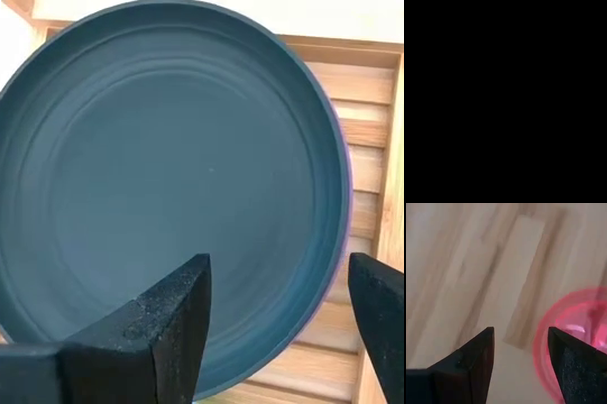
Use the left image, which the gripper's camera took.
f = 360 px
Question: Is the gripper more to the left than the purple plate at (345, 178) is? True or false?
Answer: True

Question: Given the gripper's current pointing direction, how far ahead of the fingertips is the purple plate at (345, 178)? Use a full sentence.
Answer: In the gripper's forward direction, the gap from the tips to the purple plate at (345, 178) measures 2.5 inches.

